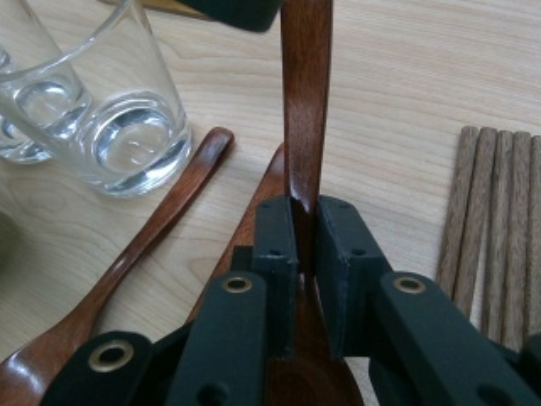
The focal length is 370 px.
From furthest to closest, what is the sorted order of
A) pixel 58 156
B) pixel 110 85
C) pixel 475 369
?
pixel 58 156 > pixel 110 85 > pixel 475 369

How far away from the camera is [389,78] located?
0.664ft

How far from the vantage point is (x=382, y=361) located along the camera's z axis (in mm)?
69

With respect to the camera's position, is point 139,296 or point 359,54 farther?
point 359,54

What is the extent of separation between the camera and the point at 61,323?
0.495 feet

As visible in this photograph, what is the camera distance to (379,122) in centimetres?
18.9

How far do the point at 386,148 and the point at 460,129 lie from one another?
1.48 inches

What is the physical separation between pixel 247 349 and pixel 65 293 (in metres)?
0.15

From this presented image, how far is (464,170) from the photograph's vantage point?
0.16 meters

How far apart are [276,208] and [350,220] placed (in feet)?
0.06

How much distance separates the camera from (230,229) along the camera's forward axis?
0.17 m

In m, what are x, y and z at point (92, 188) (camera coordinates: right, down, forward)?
(-0.095, -0.008, 0.196)

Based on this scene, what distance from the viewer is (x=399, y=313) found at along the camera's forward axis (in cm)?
6.2

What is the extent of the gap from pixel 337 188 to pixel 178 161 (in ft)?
0.27

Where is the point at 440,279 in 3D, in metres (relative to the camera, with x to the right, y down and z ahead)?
(0.067, 0.030, 0.144)

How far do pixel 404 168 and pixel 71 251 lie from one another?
16.6 cm

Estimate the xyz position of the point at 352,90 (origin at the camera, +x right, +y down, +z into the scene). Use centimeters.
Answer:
(4.5, -6.2, 20.2)

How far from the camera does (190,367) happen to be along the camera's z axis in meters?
0.05

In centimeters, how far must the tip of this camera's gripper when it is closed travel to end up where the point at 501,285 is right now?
8.6

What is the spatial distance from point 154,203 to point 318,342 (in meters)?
0.12

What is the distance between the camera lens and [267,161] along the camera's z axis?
0.616 feet

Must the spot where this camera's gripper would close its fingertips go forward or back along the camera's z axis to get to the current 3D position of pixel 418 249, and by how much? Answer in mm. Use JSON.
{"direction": "forward", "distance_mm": 42}

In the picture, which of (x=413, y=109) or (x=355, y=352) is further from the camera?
(x=413, y=109)

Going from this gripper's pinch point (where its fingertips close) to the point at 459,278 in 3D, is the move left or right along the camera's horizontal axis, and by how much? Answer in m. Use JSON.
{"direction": "right", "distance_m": 0.065}

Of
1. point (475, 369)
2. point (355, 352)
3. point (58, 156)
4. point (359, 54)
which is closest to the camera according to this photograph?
point (475, 369)

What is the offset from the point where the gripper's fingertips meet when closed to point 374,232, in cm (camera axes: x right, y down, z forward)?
(3.7, 0.6, 4.8)

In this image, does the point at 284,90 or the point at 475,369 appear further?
the point at 284,90
